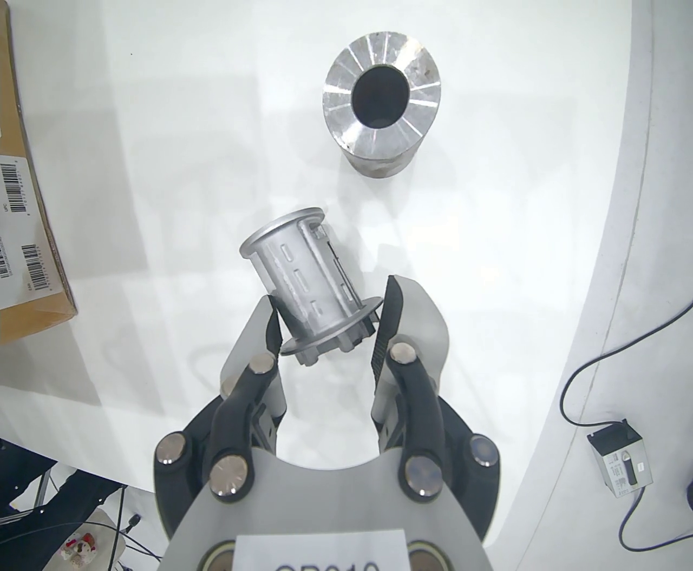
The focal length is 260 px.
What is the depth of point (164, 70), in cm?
13.5
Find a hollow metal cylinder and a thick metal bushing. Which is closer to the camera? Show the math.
Hollow metal cylinder: pixel (292, 254), depth ~ 11.0 cm
Thick metal bushing: pixel (381, 90), depth ~ 8.3 cm
Depths: 8.3 < 11.0
Answer: thick metal bushing
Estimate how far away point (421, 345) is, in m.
0.089
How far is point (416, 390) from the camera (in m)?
0.074
